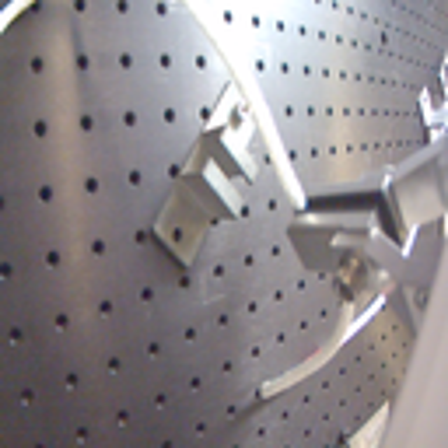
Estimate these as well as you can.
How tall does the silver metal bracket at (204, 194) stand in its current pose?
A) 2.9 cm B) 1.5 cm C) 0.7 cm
A
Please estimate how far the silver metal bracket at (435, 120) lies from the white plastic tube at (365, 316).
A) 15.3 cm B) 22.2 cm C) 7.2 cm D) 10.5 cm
B
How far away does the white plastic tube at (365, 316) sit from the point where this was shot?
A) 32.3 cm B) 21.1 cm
A
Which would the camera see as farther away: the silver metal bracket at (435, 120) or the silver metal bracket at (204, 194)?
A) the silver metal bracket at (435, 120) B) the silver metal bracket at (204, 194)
A
